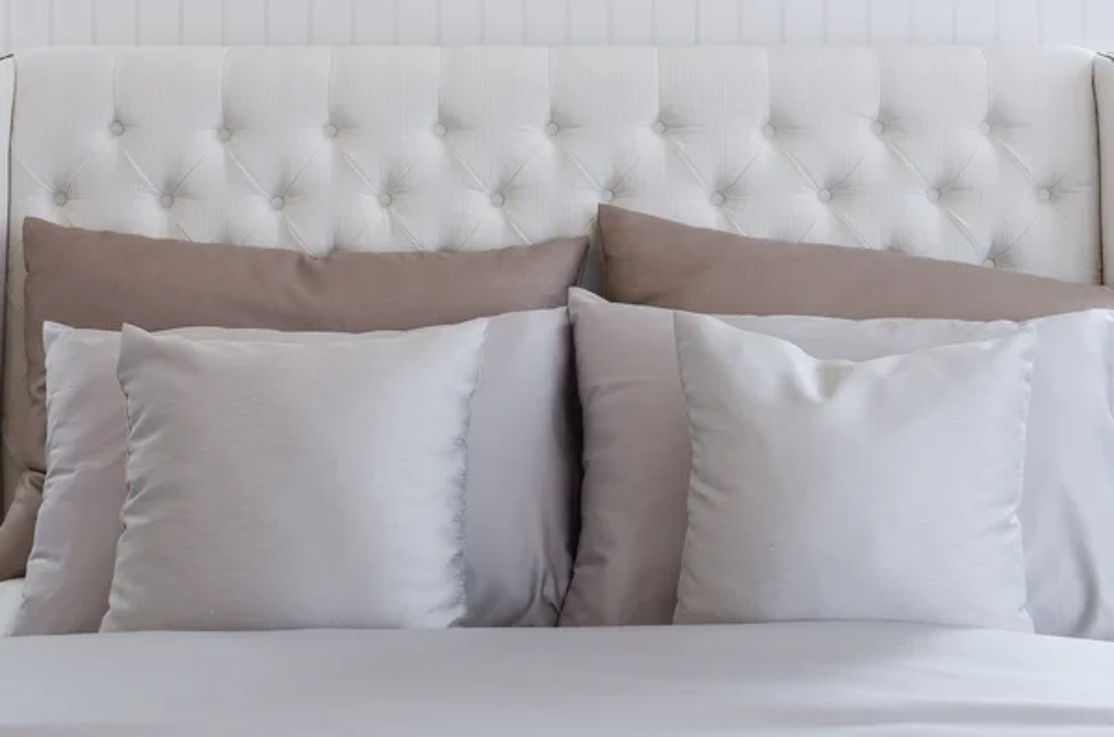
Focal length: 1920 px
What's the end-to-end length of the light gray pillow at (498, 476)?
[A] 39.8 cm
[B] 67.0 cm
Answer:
[B] 67.0 cm
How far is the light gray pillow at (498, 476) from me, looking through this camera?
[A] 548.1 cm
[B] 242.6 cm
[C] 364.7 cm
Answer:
[B] 242.6 cm
